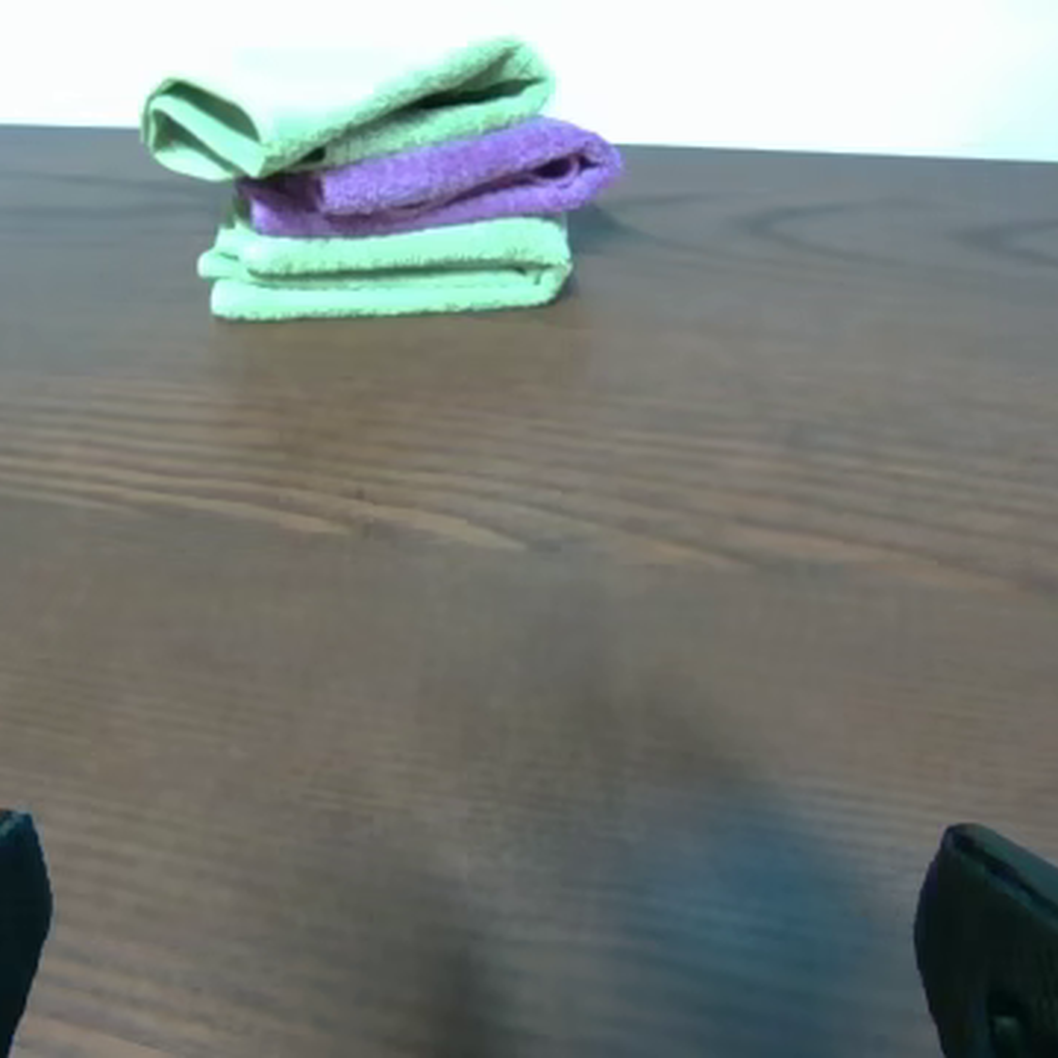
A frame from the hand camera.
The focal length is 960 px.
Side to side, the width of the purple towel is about 3.2 cm.
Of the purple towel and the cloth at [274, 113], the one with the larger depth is the purple towel.
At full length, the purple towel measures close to 16.1 cm.
